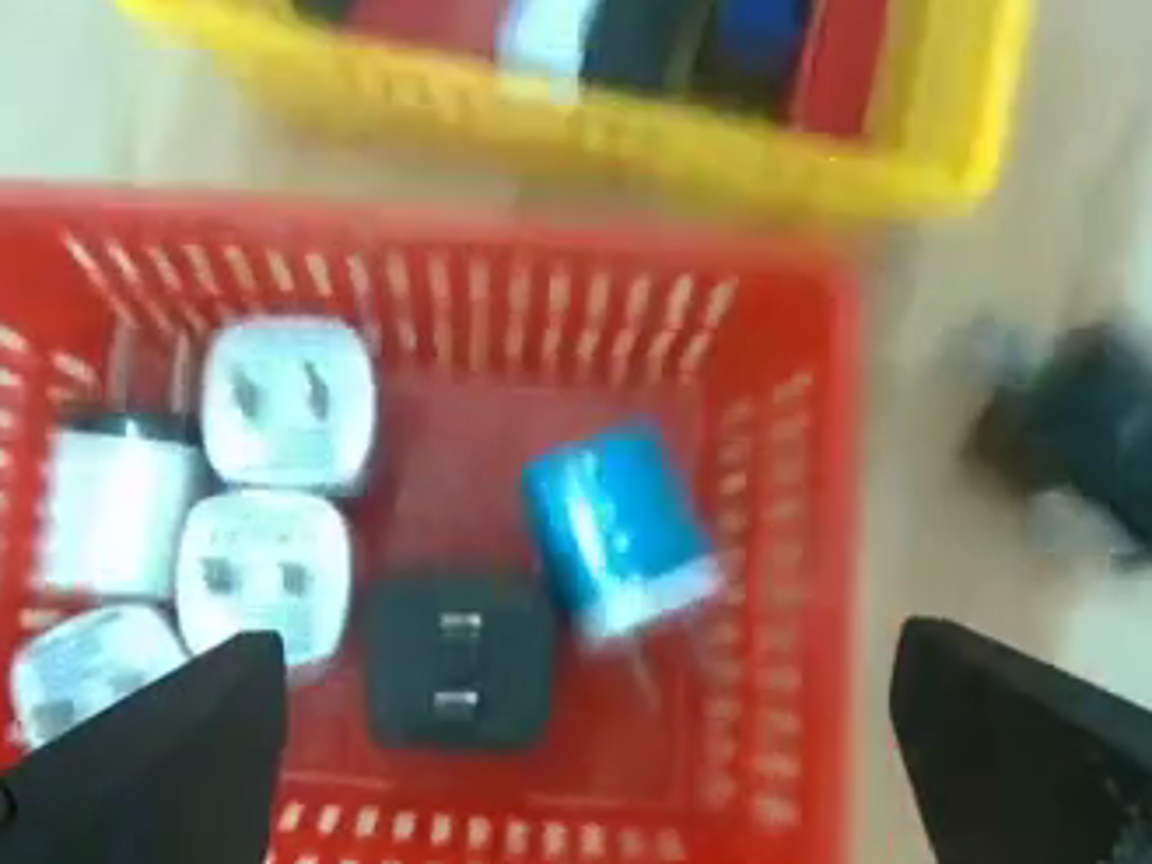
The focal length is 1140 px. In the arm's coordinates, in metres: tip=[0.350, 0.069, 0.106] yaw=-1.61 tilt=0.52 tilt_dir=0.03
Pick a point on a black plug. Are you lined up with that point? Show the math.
Black plug: pixel (453, 666)
Spot straight below the gripper: (579, 664)
Offset right in the image ≈ -0.022 m
Offset up in the image ≈ 0.000 m
Image right, in the arm's axes = (cos(yaw), sin(yaw)) = (cos(-1.61), sin(-1.61)) = (-0.039, -0.999)
Image up, in the arm's axes = (-sin(yaw), cos(yaw)) = (0.999, -0.039)
Move = offset right × image right + offset up × image up = -0.022 × (-0.039, -0.999) + 0.000 × (0.999, -0.039) = (0.001, 0.022) m
New position = tip + move = (0.350, 0.069) + (0.001, 0.022) = (0.351, 0.091) m
Length of the move = √(0.001² + 0.022²) = 0.022 m
Lined up (within 0.02 m)? 0.022 ≥ 0.02, so no
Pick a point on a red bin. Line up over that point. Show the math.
Red bin: pixel (320, 743)
Spot straight below the gripper: (579, 664)
Offset right in the image ≈ -0.051 m
Offset up in the image ≈ -0.015 m
Image right, in the arm's axes = (cos(yaw), sin(yaw)) = (cos(-1.61), sin(-1.61)) = (-0.039, -0.999)
Image up, in the arm's axes = (-sin(yaw), cos(yaw)) = (0.999, -0.039)
Move = offset right × image right + offset up × image up = -0.051 × (-0.039, -0.999) + (-0.015) × (0.999, -0.039) = (-0.013, 0.052) m
New position = tip + move = (0.350, 0.069) + (-0.013, 0.052) = (0.337, 0.121) m
Length of the move = √((-0.013)² + 0.052²) = 0.054 m
Lined up already (within 0.02 m)? 0.054 ≥ 0.02, so no
